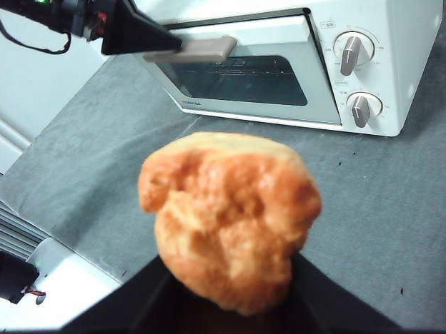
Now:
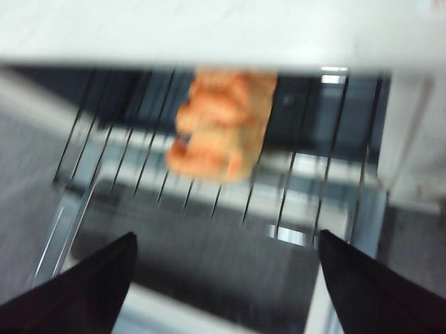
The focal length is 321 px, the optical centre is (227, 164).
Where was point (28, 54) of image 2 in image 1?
[188, 21]
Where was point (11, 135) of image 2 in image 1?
[132, 113]
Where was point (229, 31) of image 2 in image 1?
[257, 4]
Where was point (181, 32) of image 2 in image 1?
[243, 6]
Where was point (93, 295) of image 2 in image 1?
on the gripper
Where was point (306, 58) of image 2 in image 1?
[276, 8]
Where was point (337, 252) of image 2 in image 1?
on the gripper
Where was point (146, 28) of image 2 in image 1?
[232, 7]
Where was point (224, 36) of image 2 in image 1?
[255, 5]
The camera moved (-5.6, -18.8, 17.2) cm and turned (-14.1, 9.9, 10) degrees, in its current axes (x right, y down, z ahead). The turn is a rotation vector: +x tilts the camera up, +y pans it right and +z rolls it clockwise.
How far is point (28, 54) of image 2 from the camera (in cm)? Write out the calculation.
Match in image 1: (188, 21)
Lens distortion: small
Corrected for the turn = (188, 21) rotated by (14.1, -9.9, -10) degrees = (81, -81)
Disparity in y = -81 - 54 = -135 px
Pixels from centre = -81 - 164 = -245 px
Depth = (focal length * move down - pixels from centre * move ahead) / disparity = (321 * (-18.8) - (-245) * 17.2) / (-135) = (-6034.8 - (-4214)) / (-135) = -1820.8 / (-135) = 13.5 cm
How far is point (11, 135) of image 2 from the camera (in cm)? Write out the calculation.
Match in image 1: (132, 113)
Lens distortion: small
Corrected for the turn = (132, 113) rotated by (14.1, -9.9, -10) degrees = (42, 46)
Disparity in y = 46 - 135 = -89 px
Pixels from centre = 46 - 164 = -118 px
Depth = (focal length * move down - pixels from centre * move ahead) / disparity = (321 * (-18.8) - (-118) * 17.2) / (-89) = (-6034.8 - (-2029.6)) / (-89) = -4005.2 / (-89) = 45.0 cm
